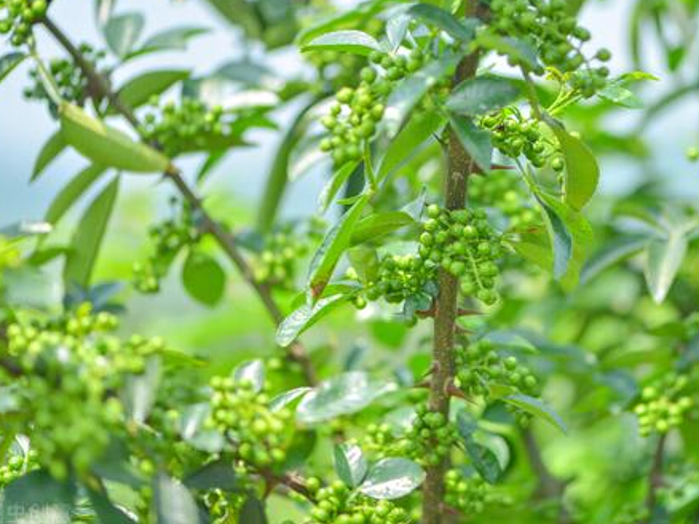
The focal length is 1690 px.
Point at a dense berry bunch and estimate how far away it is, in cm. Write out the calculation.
Position in the image: (74, 384)
Endpoints: (56, 476), (88, 305)
Span in the image = sqrt((88 - 56)^2 + (476 - 305)^2) = 174 px
Actual span: about 4.9 cm
Distance = focal length * actual span / span in the image = 1690 * 4.9 / 174 = 47.6 cm
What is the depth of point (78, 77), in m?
0.656
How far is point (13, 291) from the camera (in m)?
0.479
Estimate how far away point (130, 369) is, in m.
0.489
